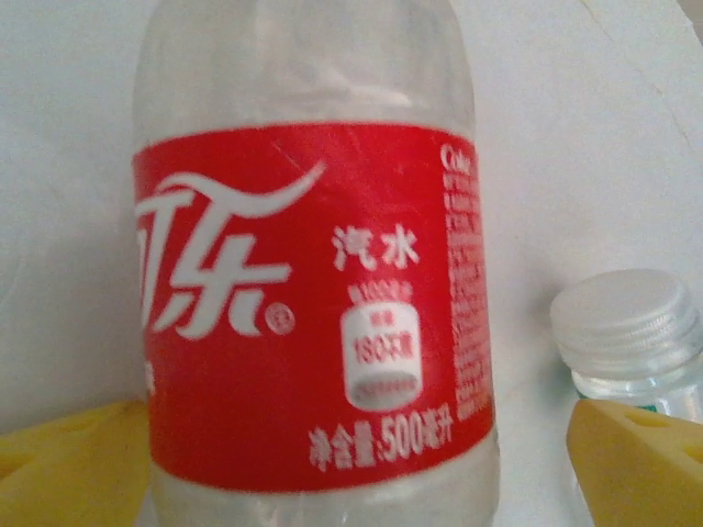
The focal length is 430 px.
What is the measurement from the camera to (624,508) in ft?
0.250

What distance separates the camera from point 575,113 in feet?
0.587

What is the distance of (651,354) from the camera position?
124 mm

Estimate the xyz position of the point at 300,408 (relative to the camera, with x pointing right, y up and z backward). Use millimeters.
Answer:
(-7, -21, -61)

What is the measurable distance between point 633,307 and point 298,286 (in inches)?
4.54

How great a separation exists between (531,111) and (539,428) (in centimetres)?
12.0

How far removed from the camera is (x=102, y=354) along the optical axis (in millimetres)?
90

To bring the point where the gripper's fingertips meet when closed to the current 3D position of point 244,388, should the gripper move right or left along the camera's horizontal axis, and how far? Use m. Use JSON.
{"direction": "left", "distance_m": 0.017}

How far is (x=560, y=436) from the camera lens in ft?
0.542

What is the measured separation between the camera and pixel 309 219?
6.1 centimetres

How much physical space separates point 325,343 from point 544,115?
0.150 m

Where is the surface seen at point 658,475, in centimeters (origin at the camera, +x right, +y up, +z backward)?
(4.8, -3.4, -6.7)

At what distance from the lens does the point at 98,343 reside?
0.090 meters

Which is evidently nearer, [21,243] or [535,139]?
[21,243]

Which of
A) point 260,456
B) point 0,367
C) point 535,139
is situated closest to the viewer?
point 260,456

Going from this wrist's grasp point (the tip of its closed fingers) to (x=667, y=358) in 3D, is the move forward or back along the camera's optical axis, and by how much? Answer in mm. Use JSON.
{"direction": "forward", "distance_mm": 31}

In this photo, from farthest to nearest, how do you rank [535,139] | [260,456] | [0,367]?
[535,139], [0,367], [260,456]

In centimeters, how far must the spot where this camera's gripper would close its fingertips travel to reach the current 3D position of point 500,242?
8.8

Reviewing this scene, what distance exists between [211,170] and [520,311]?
0.419ft

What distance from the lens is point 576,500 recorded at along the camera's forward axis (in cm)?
16.9

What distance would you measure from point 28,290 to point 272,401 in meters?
0.059

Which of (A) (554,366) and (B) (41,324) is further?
(A) (554,366)

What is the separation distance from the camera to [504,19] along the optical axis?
6.26 inches

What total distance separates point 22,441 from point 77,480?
0.012 m

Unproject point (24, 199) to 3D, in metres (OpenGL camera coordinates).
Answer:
(-0.065, 0.013, -0.085)

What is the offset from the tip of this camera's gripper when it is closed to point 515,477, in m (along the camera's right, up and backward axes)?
(0.057, -0.041, -0.059)

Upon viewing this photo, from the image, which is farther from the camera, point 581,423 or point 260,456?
point 581,423
